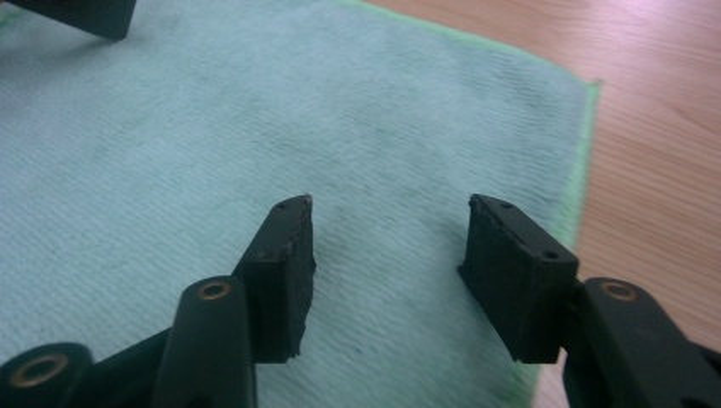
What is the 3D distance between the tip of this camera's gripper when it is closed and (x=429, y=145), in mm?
29

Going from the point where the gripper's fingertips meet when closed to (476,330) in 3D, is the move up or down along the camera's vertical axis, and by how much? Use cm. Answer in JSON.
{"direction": "down", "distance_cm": 2.3}

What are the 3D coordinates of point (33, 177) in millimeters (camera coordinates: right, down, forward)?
(-114, -9, 128)

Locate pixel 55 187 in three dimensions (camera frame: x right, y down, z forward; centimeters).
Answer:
(-10.5, -0.5, 12.6)

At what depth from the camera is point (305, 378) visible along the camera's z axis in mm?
83

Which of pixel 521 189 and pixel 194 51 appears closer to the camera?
pixel 521 189

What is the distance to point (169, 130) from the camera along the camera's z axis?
13.9 cm

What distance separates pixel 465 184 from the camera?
0.106 meters

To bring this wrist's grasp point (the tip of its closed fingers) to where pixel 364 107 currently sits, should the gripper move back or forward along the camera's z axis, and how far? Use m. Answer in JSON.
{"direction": "forward", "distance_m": 0.020}

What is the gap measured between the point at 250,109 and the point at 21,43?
0.117 meters

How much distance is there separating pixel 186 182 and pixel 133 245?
2.6 centimetres

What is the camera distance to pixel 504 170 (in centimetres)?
11.1

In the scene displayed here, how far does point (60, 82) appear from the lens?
0.152m

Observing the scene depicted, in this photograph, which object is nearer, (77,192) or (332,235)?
(332,235)

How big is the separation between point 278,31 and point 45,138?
101 millimetres

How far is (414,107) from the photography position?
0.132 metres

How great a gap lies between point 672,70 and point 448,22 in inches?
3.66

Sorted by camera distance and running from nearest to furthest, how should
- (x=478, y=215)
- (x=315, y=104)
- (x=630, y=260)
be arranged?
(x=478, y=215), (x=630, y=260), (x=315, y=104)

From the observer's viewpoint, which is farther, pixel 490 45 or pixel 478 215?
pixel 490 45

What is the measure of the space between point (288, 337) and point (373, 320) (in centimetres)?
2.3

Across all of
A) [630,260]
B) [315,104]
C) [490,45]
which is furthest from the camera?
[490,45]

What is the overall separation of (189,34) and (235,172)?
86mm

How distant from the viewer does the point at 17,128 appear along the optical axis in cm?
14.0

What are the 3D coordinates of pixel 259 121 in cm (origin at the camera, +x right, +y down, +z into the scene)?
(-3.7, -3.0, 13.6)

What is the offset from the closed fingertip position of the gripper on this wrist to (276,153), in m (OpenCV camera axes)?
(-0.036, -0.022, 0.006)

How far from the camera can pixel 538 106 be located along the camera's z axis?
0.461 feet

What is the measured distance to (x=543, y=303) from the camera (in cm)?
6.8
